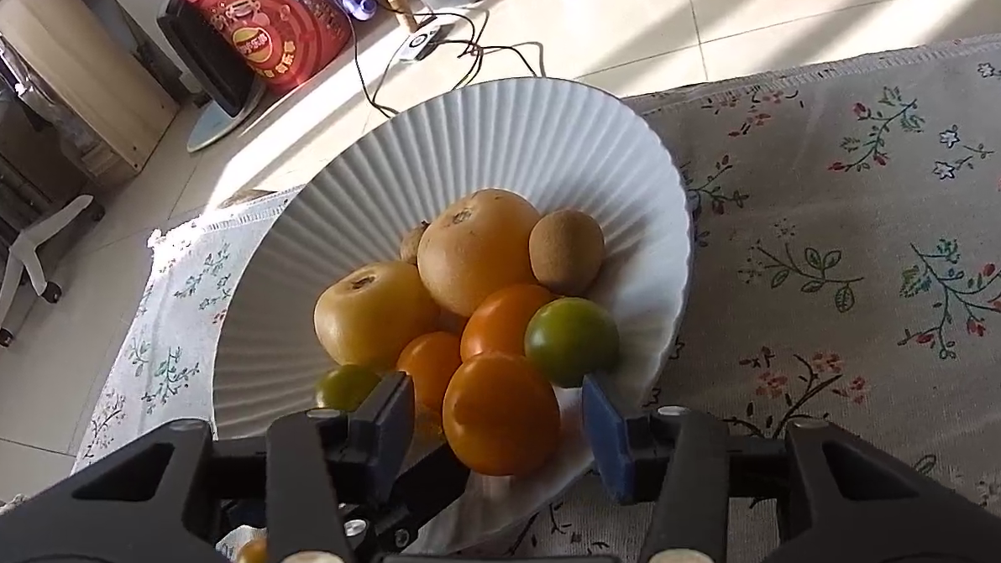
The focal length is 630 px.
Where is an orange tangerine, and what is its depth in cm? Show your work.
Pixel: (501, 414)
Endpoints: (500, 476), (503, 354)
Apparent span = √((503 - 500)² + (476 - 354)²) = 122 px
Physical span ≈ 3.2 cm
Depth = focal length × physical span / apparent span = 630 × 3.2 / 122 = 16.5 cm
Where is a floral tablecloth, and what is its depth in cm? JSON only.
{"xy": [921, 258], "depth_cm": 17.3}
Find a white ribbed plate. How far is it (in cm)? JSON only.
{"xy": [568, 149], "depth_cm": 24.2}
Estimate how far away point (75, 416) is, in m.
1.004
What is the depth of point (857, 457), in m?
0.072
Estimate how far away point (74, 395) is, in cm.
106.0
